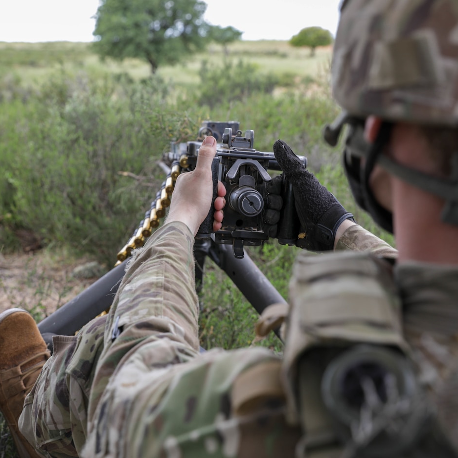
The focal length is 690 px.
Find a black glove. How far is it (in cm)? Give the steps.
Position in the image: (311, 201)
Opposite edges: (281, 140), (332, 248)
Span in pixels = sqrt((332 - 281)**2 + (248 - 140)**2) = 119 px
Real span ~ 18.4 cm
Depth = focal length * real span / span in pixels = 690 * 18.4 / 119 = 106.7 cm
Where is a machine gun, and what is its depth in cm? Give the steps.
Position in the image: (243, 187)
Opposite edges: (198, 130), (284, 244)
Span in pixels = sqrt((284 - 198)**2 + (244 - 130)**2) = 143 px
Real span ~ 22.0 cm
Depth = focal length * real span / span in pixels = 690 * 22.0 / 143 = 106.2 cm
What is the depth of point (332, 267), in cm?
63.6
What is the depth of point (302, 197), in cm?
106.0
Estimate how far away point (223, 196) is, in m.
1.027
